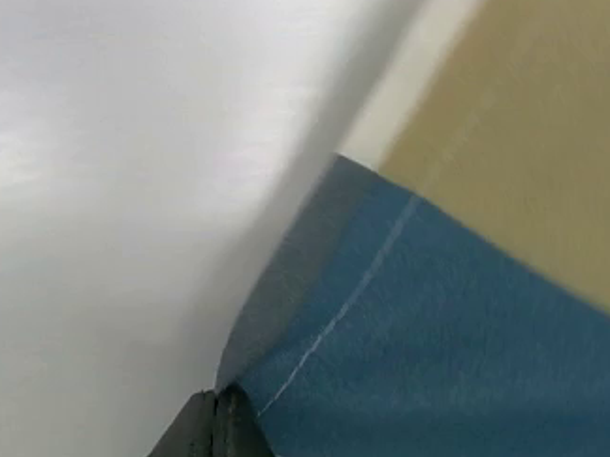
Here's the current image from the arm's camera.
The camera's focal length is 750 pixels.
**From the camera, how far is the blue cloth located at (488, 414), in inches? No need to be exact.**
Depth: 6 inches.

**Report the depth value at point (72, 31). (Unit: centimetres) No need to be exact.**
It's 14 centimetres away.

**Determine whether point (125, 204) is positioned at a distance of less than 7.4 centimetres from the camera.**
no

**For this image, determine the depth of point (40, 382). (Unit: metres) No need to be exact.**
I'd say 0.15 metres.

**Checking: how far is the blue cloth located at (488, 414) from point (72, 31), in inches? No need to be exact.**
I get 5 inches.

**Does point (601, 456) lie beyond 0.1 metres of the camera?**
yes

